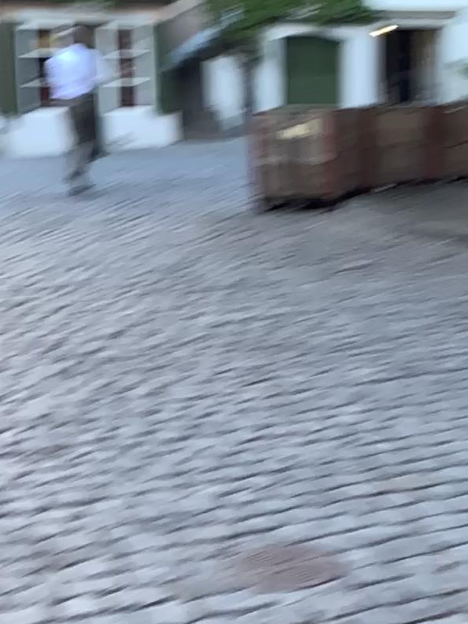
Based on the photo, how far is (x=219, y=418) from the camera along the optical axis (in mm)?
4812

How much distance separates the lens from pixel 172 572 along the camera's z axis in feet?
11.0

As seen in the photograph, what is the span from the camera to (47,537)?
3638 mm

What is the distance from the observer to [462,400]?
193 inches

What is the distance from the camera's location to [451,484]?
3958 mm
